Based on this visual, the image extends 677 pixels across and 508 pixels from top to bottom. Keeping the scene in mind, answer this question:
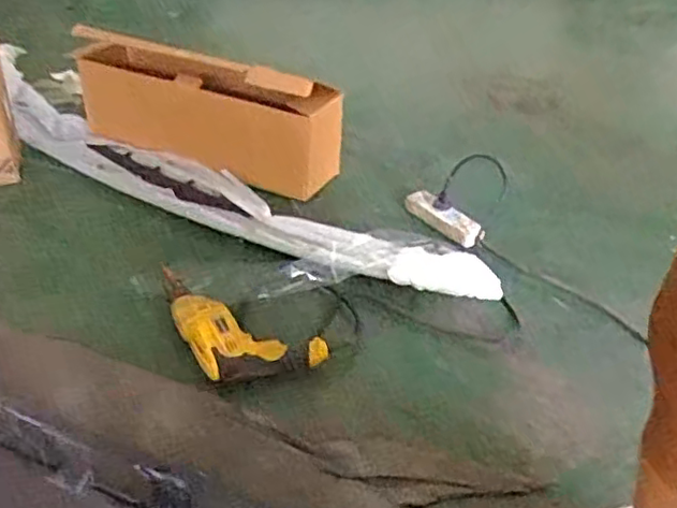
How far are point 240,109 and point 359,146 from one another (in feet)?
0.84

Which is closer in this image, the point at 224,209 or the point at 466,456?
the point at 466,456

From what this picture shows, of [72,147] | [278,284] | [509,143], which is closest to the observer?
[278,284]

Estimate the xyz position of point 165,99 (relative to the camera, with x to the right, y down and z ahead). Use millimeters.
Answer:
(-344, -308, 1380)

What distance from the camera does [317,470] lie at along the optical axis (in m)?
0.86

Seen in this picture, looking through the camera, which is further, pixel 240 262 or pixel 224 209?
pixel 224 209

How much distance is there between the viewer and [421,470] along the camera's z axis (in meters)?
0.87

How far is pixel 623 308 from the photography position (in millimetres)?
1115

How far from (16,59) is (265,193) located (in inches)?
35.58

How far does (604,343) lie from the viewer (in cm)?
105.1

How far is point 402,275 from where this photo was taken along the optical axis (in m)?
1.14

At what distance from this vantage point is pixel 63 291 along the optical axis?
111.6 cm

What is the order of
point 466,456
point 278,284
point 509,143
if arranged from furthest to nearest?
1. point 509,143
2. point 278,284
3. point 466,456

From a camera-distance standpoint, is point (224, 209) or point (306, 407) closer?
point (306, 407)

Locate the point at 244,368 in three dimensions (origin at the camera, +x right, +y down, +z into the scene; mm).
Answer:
(-132, 161, 960)

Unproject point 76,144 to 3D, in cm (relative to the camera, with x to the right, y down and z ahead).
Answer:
(-55.7, -23.3, 147.5)

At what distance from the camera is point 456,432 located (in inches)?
36.31

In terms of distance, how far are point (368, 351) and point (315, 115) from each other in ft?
1.66

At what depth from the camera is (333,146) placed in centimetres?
137.2

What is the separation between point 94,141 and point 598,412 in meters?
1.14

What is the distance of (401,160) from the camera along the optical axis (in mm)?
1513

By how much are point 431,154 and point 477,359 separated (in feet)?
2.21

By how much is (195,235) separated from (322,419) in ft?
1.54
